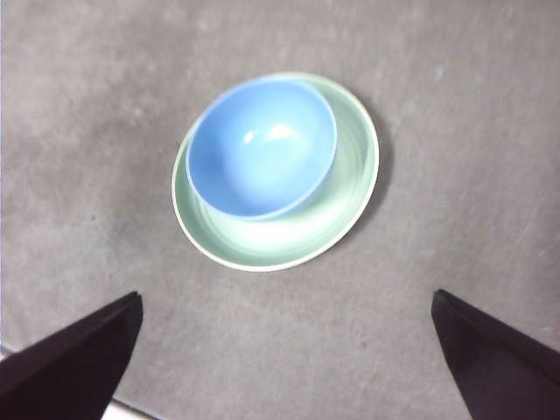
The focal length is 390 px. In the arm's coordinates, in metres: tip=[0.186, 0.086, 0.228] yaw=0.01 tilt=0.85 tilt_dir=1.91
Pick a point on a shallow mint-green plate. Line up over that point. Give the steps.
Shallow mint-green plate: pixel (276, 244)
Going straight down, the gripper lands at: (381, 353)
Offset right in the image: about -0.084 m
Offset up in the image: about 0.095 m
Image right, in the arm's axes = (cos(yaw), sin(yaw)) = (cos(0.01), sin(0.01)) = (1.000, 0.010)
Image up, in the arm's axes = (-sin(yaw), cos(yaw)) = (-0.010, 1.000)
Move = offset right * image right + offset up * image up = -0.084 * (1.000, 0.010) + 0.095 * (-0.010, 1.000) = (-0.085, 0.094) m
Target = tip + move = (0.186, 0.086) + (-0.085, 0.094) = (0.101, 0.180) m
Distance to move = sqrt((-0.085)^2 + 0.094^2) = 0.127 m
Lined up to begin with (within 0.02 m)? 0.127 >= 0.02, so no
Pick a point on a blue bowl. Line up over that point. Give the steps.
Blue bowl: pixel (261, 150)
Going straight down, the gripper lands at: (381, 353)
Offset right in the image: about -0.100 m
Offset up in the image: about 0.194 m
Image right, in the arm's axes = (cos(yaw), sin(yaw)) = (cos(0.01), sin(0.01)) = (1.000, 0.010)
Image up, in the arm's axes = (-sin(yaw), cos(yaw)) = (-0.010, 1.000)
Move = offset right * image right + offset up * image up = -0.100 * (1.000, 0.010) + 0.194 * (-0.010, 1.000) = (-0.102, 0.193) m
Target = tip + move = (0.186, 0.086) + (-0.102, 0.193) = (0.084, 0.279) m
Distance to move = sqrt((-0.102)^2 + 0.193^2) = 0.218 m
Lined up to begin with (within 0.02 m)? 0.218 >= 0.02, so no
